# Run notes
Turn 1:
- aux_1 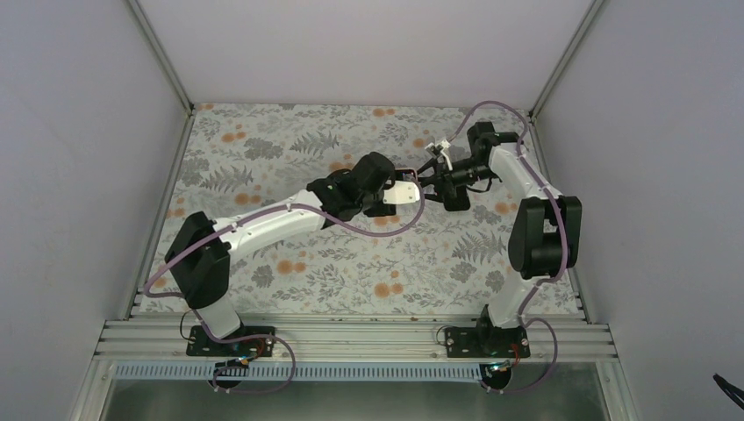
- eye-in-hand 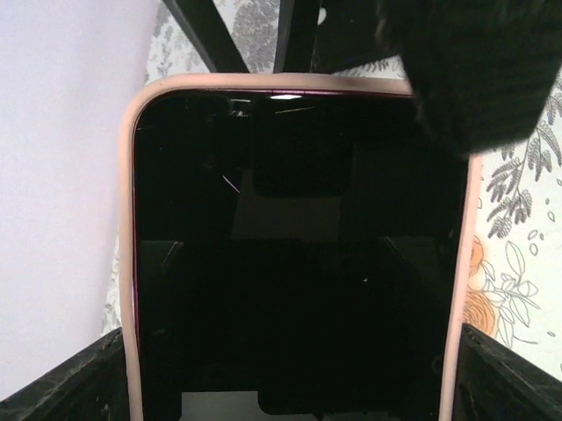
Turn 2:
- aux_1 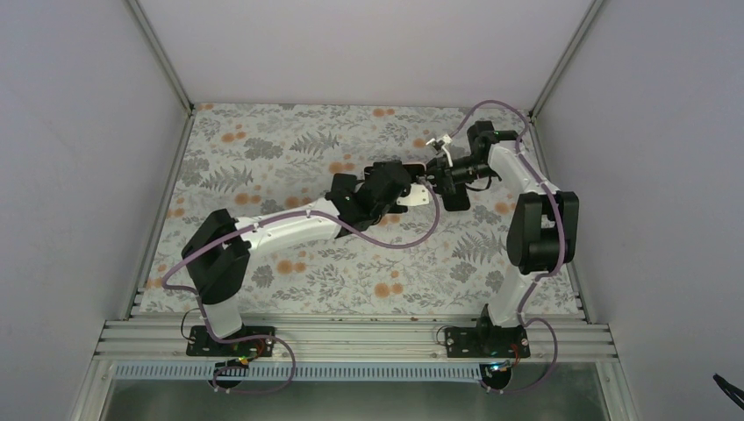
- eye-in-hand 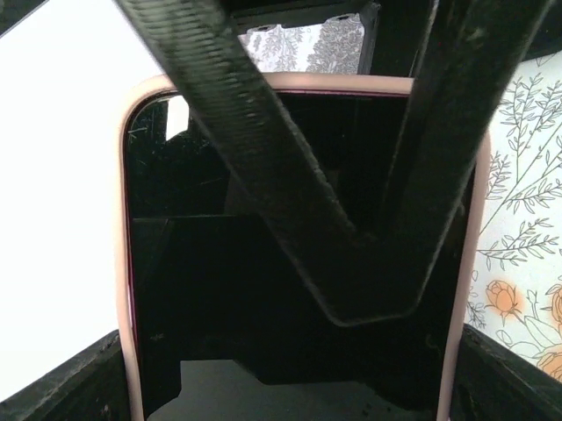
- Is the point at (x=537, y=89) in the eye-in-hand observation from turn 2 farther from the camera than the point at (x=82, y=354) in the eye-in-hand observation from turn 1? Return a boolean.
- True
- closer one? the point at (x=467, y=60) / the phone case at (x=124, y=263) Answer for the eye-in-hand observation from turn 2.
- The point at (x=467, y=60).
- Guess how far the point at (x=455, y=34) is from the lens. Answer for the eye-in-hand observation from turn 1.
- Around 1.6 in.
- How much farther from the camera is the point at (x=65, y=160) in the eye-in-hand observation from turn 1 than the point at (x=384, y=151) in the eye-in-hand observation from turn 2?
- 15.2 in.
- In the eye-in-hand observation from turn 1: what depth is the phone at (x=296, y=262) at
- Around 3.3 in.
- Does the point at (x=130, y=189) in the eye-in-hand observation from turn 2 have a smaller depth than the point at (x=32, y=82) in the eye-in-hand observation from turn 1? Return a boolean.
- True
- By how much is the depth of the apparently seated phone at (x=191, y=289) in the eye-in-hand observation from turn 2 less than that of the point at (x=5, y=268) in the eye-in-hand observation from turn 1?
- 13.7 in.
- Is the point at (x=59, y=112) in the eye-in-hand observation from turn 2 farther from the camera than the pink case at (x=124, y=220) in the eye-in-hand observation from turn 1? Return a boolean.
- True
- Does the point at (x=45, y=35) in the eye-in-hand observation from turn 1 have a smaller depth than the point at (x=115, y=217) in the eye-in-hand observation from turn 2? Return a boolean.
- False
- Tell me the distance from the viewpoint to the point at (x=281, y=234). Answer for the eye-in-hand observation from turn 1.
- Around 3.3 in.
